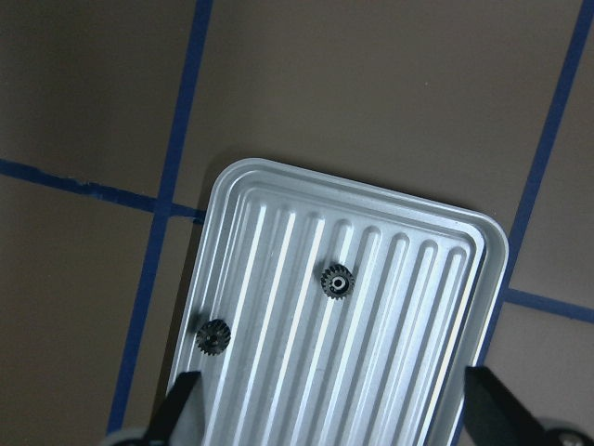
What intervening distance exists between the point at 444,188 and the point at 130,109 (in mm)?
214

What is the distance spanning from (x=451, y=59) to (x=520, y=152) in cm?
7.7

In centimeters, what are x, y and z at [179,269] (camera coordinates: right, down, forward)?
(-8.1, 3.2, 29.4)

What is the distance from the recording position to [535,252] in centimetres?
29.9

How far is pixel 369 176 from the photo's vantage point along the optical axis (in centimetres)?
29.0

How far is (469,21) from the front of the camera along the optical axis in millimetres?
278

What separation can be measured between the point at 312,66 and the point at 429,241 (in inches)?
5.50

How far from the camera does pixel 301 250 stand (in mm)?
293

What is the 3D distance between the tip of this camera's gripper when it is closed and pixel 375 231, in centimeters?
14.7

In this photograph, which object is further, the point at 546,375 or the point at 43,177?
the point at 546,375

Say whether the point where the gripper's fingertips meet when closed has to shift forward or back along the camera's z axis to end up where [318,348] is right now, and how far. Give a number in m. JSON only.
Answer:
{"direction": "forward", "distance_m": 0.142}

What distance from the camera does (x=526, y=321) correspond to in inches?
12.03

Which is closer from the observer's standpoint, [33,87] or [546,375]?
[33,87]

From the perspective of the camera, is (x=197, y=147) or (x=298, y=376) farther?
(x=298, y=376)

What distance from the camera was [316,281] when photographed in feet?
0.970

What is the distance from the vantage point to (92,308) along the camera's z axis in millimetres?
297

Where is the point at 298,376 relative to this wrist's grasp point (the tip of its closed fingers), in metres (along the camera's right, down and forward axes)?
(-0.012, 0.051, 0.144)

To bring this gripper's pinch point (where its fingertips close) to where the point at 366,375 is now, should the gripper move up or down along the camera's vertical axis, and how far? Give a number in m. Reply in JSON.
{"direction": "down", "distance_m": 0.050}

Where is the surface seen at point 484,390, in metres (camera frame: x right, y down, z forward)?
(0.056, 0.050, 0.129)

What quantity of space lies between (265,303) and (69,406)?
0.160 meters

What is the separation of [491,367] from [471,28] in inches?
9.17

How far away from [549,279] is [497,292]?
4.5 centimetres

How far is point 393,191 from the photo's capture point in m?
0.281

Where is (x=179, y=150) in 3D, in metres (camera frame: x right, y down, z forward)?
(-0.078, -0.047, 0.284)

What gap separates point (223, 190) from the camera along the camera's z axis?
280mm
